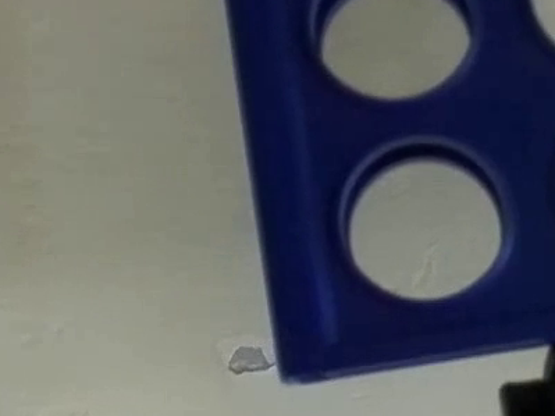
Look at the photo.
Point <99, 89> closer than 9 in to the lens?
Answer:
No.
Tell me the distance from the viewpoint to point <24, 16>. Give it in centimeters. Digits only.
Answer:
36.6
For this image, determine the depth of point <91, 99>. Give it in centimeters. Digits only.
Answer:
35.9
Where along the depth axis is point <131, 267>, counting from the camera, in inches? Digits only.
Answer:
13.6
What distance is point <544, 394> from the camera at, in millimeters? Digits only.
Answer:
150
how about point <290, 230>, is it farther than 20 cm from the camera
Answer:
No.
